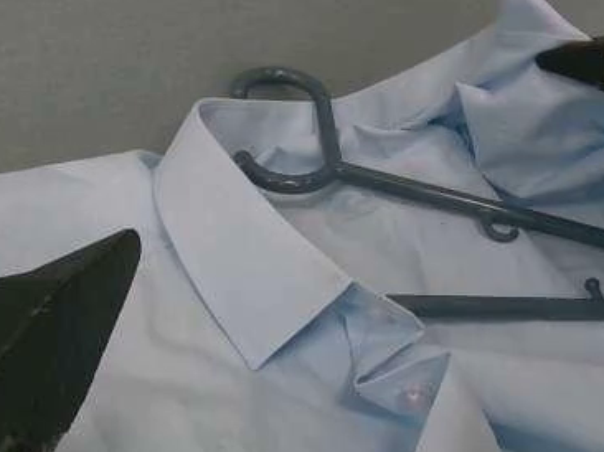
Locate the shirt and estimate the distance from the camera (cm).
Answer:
(314, 433), 20.5 cm

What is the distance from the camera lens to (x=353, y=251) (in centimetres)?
29.3

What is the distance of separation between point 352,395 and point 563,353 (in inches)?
4.12

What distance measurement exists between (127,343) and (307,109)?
0.586 feet

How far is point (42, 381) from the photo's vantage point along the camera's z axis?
11.4 centimetres

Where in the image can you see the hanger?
(481, 210)

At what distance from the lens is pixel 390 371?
0.684 feet

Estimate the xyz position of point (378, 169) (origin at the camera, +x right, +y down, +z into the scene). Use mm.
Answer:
(44, -32, 339)

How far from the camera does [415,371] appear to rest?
20.5 cm

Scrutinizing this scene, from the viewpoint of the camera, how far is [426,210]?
12.62 inches

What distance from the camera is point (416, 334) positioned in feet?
0.70

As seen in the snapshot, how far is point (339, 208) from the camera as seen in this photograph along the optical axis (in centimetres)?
31.6

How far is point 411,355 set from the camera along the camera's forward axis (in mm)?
210

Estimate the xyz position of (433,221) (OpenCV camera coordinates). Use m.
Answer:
(0.070, -0.002, 0.315)

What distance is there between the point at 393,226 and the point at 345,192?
0.03 metres
